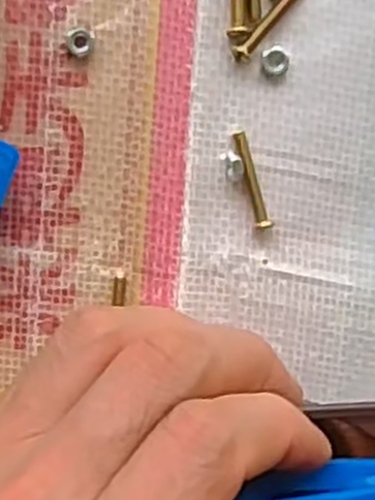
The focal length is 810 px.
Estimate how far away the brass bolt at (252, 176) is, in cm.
21.1
